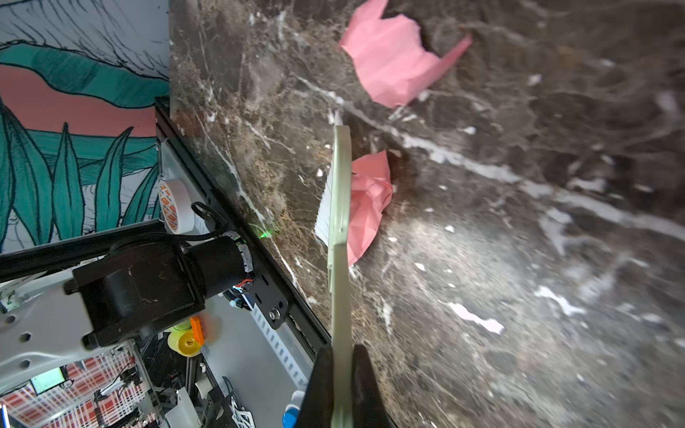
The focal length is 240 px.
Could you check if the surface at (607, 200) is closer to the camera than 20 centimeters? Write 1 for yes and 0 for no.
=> 1
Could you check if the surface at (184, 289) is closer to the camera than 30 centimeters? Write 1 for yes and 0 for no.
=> 1
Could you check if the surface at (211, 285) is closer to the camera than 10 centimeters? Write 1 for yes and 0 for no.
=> 0
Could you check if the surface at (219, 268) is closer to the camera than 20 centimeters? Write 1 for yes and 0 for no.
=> 0
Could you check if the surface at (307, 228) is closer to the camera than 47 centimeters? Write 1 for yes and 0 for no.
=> 1
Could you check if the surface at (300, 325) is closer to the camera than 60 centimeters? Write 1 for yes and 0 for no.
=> 1
